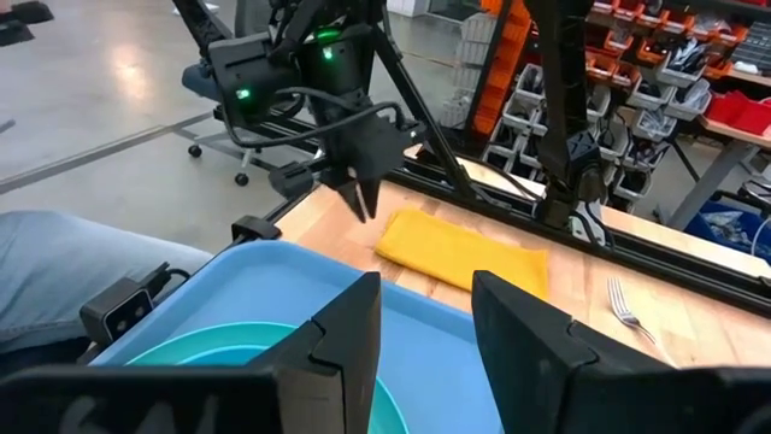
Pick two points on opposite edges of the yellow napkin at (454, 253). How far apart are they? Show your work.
Real span ≈ 22.3 cm
Edges: (385, 231), (546, 283)
Span in pixels = sqrt((546 - 385)^2 + (283 - 231)^2) = 169 px
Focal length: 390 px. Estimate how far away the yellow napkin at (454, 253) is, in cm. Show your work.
Depth = focal length * real span / span in pixels = 390 * 22.3 / 169 = 51.5 cm
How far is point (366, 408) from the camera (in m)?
0.081
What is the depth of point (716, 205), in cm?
232.3
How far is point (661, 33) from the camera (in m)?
1.693
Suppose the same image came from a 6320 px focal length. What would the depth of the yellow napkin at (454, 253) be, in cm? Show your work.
Depth = focal length * real span / span in pixels = 6320 * 22.3 / 169 = 833.9 cm
